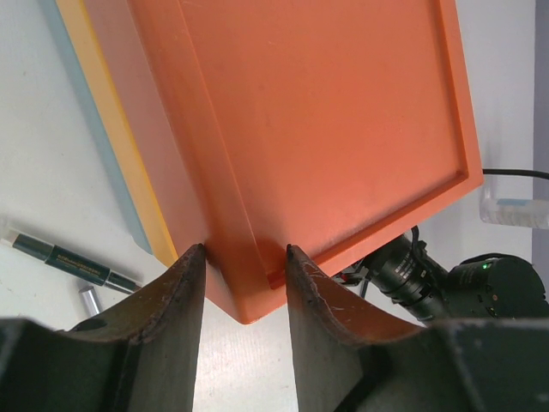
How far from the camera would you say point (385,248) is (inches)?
13.5 in.

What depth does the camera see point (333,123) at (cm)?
16.1 cm.

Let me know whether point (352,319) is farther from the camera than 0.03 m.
Yes.

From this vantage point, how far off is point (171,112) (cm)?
12.2 cm.

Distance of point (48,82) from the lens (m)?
0.282 m.

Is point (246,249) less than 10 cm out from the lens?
No.

